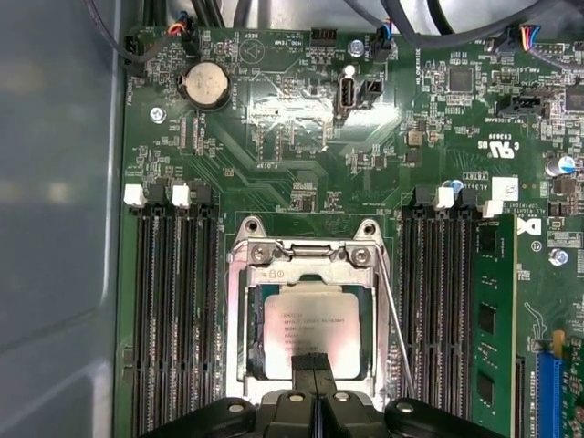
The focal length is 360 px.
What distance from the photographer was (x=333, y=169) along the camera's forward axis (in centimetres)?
17.3

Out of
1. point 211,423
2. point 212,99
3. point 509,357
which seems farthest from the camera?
point 212,99

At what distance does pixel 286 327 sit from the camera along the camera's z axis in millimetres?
163

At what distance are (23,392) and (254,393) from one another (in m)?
0.09

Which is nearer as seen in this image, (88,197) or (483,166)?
(88,197)

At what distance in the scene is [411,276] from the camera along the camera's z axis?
170mm

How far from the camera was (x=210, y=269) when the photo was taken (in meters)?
0.17

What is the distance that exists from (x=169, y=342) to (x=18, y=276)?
0.244ft

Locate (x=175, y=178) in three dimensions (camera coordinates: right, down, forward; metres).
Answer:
(-0.054, -0.021, 0.172)

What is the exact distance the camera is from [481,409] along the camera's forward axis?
6.22 inches

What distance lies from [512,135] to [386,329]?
113 mm

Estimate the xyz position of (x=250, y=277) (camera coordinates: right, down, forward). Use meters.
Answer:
(-0.018, 0.025, 0.165)

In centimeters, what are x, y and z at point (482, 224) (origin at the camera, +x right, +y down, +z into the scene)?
(8.6, 0.1, 16.1)

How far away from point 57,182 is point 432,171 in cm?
15.9

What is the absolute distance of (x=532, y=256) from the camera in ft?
0.57

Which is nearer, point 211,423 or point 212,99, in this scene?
point 211,423

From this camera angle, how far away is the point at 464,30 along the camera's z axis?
0.622ft

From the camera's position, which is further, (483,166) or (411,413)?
(483,166)

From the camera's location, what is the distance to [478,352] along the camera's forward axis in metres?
0.16

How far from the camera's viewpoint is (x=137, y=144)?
0.17 meters

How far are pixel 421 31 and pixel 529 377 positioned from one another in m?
0.18

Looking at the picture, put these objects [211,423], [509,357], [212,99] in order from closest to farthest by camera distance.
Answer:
[211,423] → [509,357] → [212,99]

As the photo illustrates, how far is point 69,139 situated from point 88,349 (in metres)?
0.09
